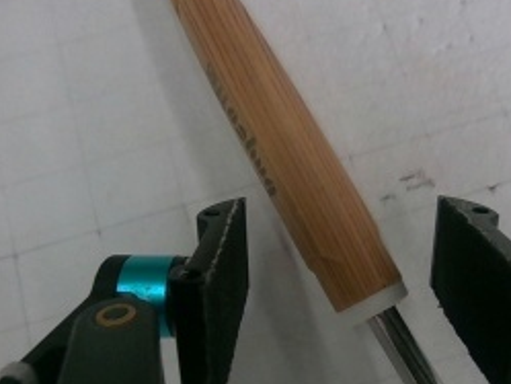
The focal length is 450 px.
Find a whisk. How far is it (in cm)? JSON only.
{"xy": [292, 155], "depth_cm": 10.3}
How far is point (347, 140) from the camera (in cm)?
12.6
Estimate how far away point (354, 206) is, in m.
0.100
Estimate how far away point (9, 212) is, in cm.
12.2
